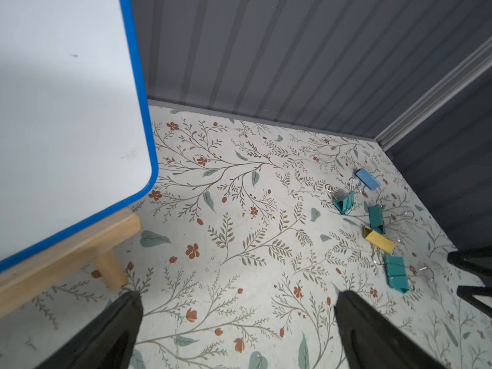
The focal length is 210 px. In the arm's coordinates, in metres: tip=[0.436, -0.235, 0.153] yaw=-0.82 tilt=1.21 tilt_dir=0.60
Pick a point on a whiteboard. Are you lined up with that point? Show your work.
Whiteboard: at (36, 127)
Where the gripper would land if lowered straight down: (184, 338)
Error right in the image: about -0.105 m
Error up in the image: about 0.060 m
Image right, in the arm's axes = (cos(yaw), sin(yaw)) = (cos(-0.82), sin(-0.82)) = (0.682, -0.731)
Image up, in the arm's axes = (-sin(yaw), cos(yaw)) = (0.731, 0.682)
Move = error right * image right + error up * image up = -0.105 * (0.682, -0.731) + 0.060 * (0.731, 0.682) = (-0.028, 0.118) m
Goal = tip + move = (0.436, -0.235) + (-0.028, 0.118) = (0.408, -0.117) m
Distance to move = sqrt((-0.028)^2 + 0.118^2) = 0.121 m
Lined up (within 0.02 m)? 0.121 >= 0.02, so no
